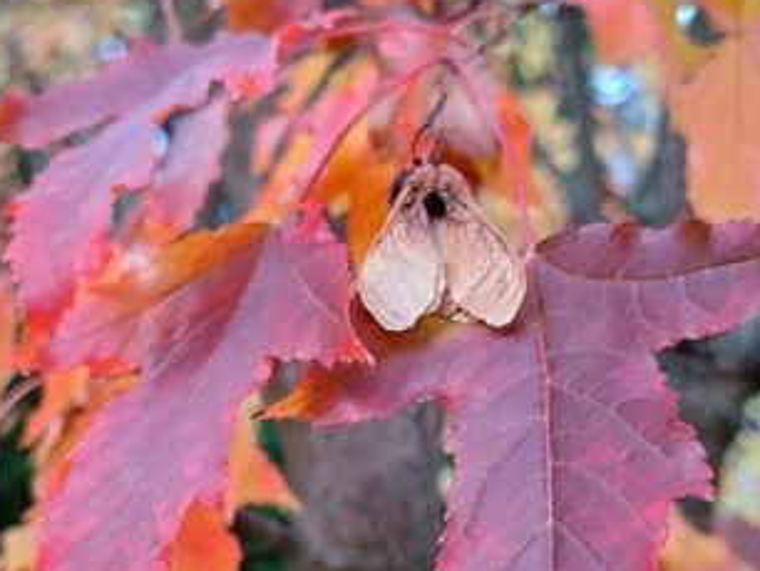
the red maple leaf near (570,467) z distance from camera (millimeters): 255
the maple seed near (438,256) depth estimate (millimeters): 271
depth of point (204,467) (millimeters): 259
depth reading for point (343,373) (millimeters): 269
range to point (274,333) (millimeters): 269
